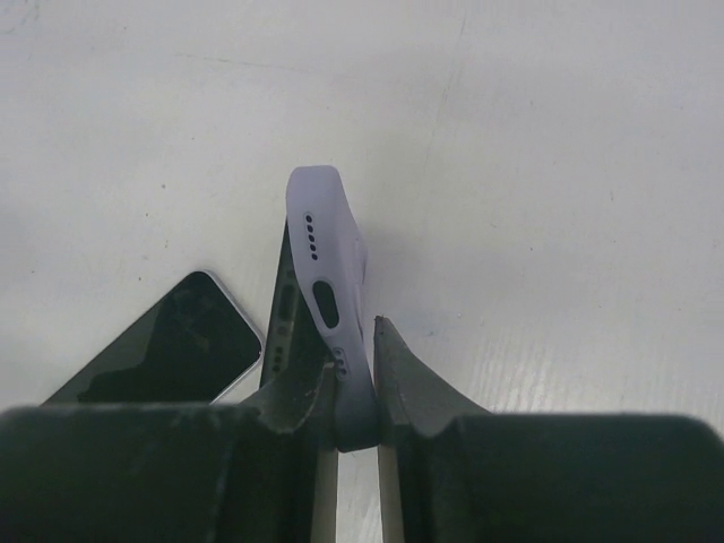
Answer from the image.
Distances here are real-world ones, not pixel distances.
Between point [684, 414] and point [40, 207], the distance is forty-one centimetres.
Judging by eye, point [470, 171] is twenty-five centimetres from the camera.
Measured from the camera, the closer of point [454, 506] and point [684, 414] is point [454, 506].
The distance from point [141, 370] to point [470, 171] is twenty-three centimetres.
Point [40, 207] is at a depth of thirty centimetres.
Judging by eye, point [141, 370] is twenty-six centimetres from the camera.
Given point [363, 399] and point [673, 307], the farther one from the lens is point [673, 307].
